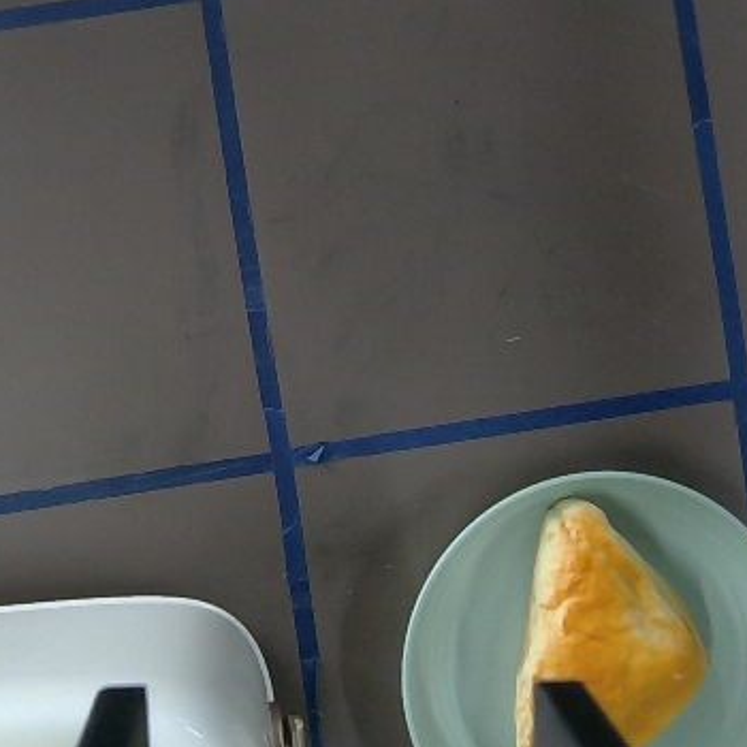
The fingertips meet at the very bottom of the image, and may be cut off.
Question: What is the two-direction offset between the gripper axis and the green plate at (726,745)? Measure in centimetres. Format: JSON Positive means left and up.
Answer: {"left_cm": -21.9, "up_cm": -16.0}

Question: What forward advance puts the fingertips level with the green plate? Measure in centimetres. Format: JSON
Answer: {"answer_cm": 32.2}

